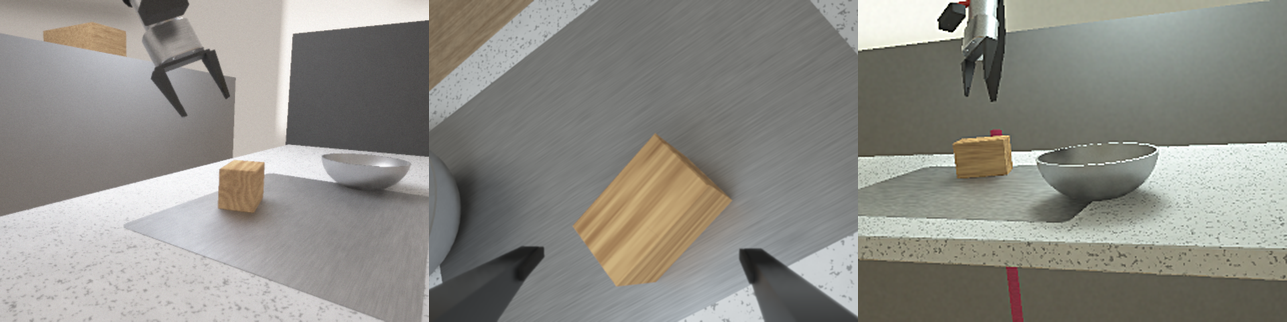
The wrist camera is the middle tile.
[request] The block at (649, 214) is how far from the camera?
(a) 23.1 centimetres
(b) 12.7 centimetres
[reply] a
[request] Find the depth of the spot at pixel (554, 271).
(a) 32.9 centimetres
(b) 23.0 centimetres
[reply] a
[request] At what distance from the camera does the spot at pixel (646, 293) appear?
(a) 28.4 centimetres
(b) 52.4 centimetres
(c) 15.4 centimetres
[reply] a
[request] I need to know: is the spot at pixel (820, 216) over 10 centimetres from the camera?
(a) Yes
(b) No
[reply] a
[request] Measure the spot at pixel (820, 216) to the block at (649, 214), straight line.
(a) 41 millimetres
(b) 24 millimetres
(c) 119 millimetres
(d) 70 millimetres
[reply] c
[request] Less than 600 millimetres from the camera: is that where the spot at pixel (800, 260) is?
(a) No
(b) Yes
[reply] b
